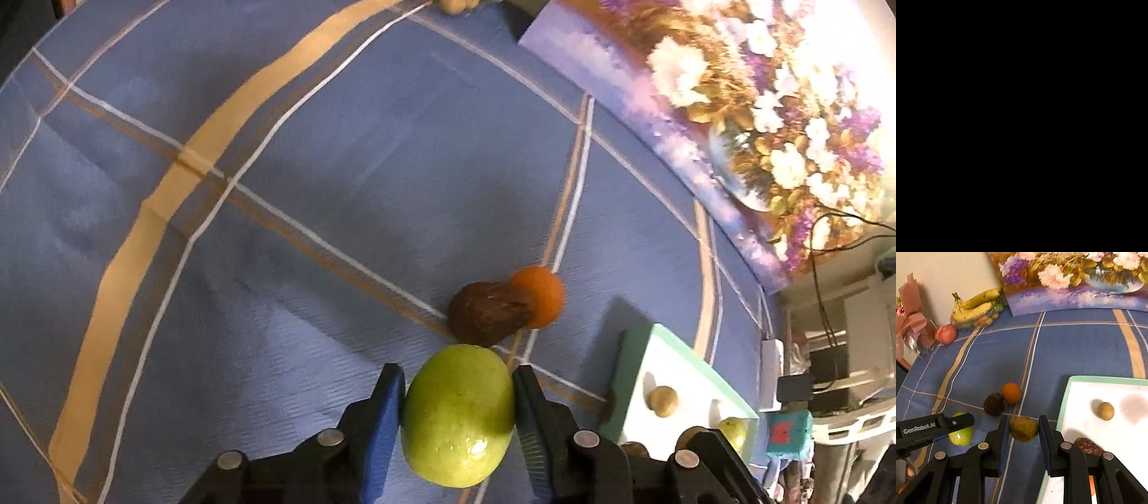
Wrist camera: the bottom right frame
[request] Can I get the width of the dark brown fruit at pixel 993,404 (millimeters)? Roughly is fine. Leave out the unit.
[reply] 35
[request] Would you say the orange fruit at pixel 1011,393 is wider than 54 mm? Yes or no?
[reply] No.
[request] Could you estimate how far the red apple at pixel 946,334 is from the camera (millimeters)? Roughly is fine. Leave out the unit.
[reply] 436
